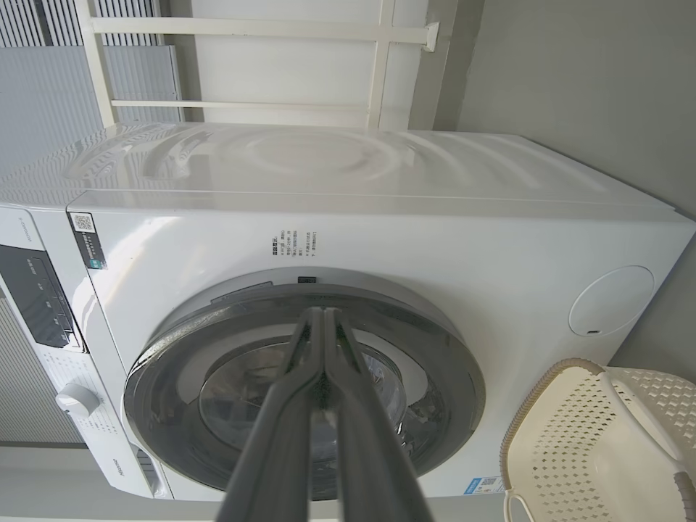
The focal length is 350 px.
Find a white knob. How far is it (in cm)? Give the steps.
Position in the image: (75, 399)
Endpoints: (63, 389), (92, 412)
Apparent size = √((92 - 63)² + (412 - 389)²) = 37 px
Physical size ≈ 4.9 cm
Depth = focal length × physical size / apparent size = 350 × 4.9 / 37 = 46.4 cm
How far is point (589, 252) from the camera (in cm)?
36.1
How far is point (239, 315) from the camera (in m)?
0.348
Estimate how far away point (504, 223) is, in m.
0.345
